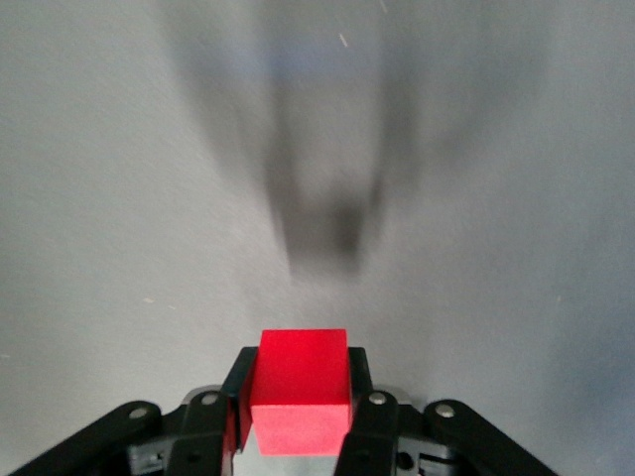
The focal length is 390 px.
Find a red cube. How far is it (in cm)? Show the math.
Pixel: (300, 393)
Endpoints: (300, 329), (300, 455)
Size in pixels = 455 − 329 = 126 px
Real size ≈ 4.6 cm
Depth = focal length × real size / size in pixels = 390 × 4.6 / 126 = 14.2 cm
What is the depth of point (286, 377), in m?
0.140
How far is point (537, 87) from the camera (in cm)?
15.6
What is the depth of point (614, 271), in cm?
20.8
